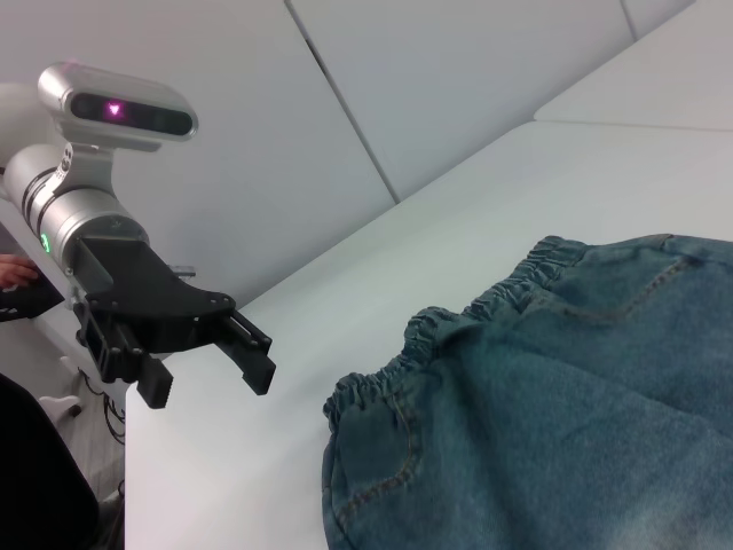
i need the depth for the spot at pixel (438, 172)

approx. 887 millimetres

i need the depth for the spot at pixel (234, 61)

approx. 767 millimetres

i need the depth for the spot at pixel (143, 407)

approx. 735 millimetres

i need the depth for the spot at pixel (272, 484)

approx. 491 millimetres

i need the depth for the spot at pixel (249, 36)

approx. 765 millimetres

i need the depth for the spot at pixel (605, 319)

approx. 447 millimetres

